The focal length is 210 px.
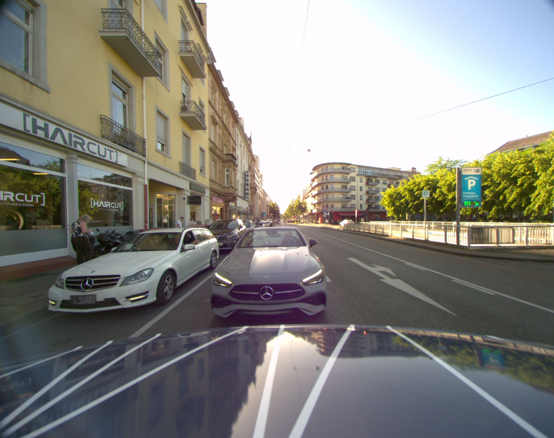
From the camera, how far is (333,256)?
898 cm

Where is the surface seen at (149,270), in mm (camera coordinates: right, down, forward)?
(-2372, 954, 3900)

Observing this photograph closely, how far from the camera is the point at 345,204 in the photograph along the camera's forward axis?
62083mm

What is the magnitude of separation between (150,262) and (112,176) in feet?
21.7

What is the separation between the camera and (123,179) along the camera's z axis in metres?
9.30

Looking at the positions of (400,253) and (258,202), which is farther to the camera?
(258,202)

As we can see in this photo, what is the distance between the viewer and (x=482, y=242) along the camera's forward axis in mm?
9276

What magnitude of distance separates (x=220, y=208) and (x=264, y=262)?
65.6 ft

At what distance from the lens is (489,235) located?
925 cm

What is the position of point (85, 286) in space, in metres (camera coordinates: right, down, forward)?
(-3.01, 1.06, 3.33)

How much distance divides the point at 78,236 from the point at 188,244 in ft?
11.1

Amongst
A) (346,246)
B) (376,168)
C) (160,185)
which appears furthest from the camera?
(376,168)

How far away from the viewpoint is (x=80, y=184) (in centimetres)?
734

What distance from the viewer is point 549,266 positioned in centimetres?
681

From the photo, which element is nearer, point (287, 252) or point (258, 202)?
point (287, 252)

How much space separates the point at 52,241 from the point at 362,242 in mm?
14718

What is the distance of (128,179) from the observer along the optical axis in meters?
9.57

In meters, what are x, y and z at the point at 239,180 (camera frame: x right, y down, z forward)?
(-5.90, -6.12, 32.90)

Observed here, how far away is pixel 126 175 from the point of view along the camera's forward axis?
9450mm

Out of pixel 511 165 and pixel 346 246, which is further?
pixel 511 165

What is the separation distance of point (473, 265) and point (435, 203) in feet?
75.5

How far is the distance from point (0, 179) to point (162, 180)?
5.97m

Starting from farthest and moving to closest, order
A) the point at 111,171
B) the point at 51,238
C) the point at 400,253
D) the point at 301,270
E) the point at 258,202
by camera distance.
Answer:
1. the point at 258,202
2. the point at 400,253
3. the point at 111,171
4. the point at 51,238
5. the point at 301,270
